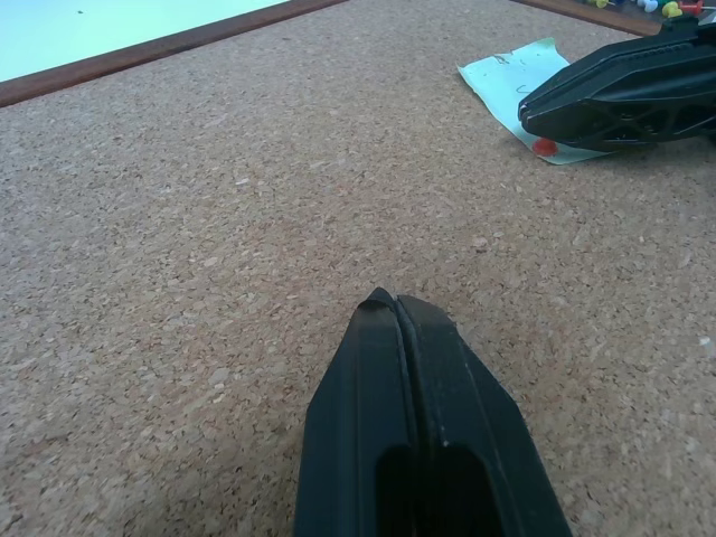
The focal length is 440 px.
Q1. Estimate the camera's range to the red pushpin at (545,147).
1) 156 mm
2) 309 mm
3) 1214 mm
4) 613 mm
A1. 1

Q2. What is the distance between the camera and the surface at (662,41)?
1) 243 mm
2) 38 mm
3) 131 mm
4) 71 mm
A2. 3

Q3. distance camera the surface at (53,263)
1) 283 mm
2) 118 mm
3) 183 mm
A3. 2

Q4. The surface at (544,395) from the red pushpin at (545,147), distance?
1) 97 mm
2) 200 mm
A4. 1

